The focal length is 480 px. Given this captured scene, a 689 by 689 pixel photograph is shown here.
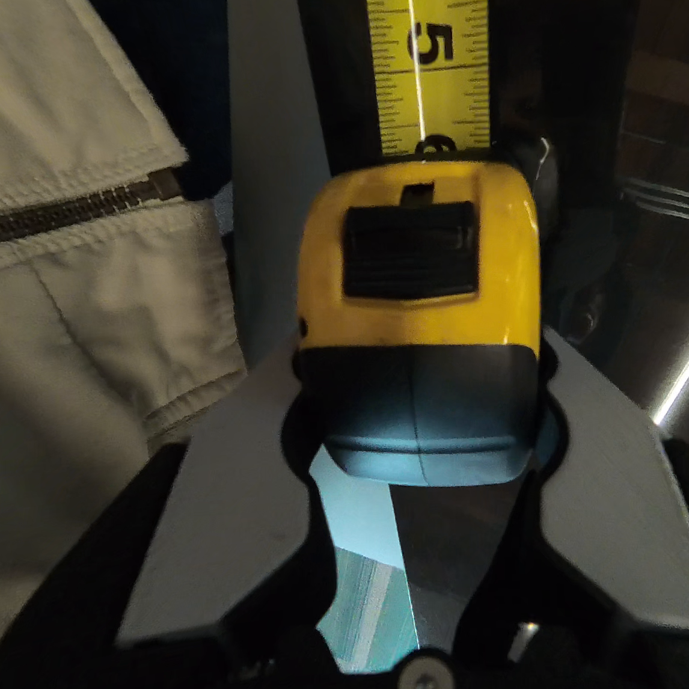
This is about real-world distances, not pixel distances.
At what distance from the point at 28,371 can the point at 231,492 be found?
106 mm

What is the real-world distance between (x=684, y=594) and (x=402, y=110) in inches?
4.85

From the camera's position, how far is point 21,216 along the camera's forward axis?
16.8 centimetres

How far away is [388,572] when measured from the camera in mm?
1518

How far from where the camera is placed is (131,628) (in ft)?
0.212

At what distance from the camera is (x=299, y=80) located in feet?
0.513

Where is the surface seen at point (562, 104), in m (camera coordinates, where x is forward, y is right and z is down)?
(0.128, 0.061, -0.064)

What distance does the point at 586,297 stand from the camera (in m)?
0.146

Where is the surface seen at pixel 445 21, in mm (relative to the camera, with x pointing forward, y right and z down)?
(118, 26, -75)

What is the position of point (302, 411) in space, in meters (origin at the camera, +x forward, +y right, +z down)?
(0.104, -0.007, 0.015)

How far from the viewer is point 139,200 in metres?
0.184

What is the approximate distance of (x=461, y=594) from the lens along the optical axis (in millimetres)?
244

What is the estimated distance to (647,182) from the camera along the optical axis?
12.6 centimetres

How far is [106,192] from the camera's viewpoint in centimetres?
18.0

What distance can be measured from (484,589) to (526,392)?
0.149m

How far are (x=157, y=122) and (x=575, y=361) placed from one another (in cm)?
16.4
